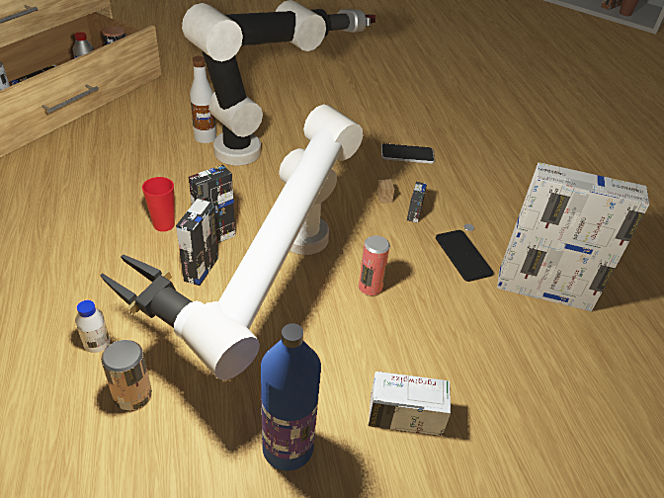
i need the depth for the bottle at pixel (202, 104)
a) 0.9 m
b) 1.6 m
b)
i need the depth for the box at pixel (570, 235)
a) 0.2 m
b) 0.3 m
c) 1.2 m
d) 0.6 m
c)
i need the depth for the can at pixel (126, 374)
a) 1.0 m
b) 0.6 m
a)
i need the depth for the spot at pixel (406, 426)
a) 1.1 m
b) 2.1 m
a)
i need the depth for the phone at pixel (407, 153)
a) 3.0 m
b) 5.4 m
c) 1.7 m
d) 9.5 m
c)
